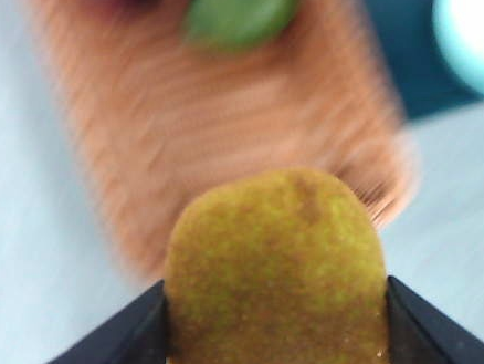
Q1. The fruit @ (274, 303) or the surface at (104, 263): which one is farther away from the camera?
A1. the surface at (104, 263)

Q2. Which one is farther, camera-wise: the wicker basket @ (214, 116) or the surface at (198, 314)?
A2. the wicker basket @ (214, 116)

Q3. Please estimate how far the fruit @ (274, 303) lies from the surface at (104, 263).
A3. about 30.1 cm

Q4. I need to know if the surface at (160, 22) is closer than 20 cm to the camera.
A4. nope

